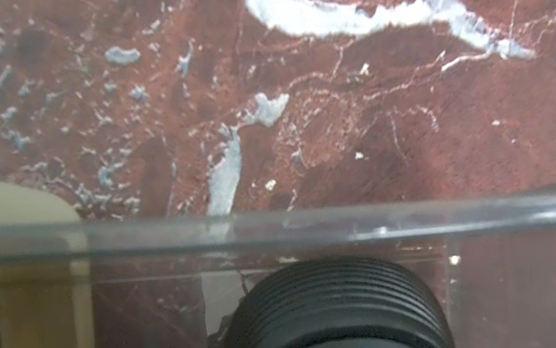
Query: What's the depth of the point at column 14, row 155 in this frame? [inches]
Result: about 5.7 in
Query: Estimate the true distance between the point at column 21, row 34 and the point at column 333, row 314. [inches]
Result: about 5.0 in
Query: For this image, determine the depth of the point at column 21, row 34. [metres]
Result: about 0.149 m
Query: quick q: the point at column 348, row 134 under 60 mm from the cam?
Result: no
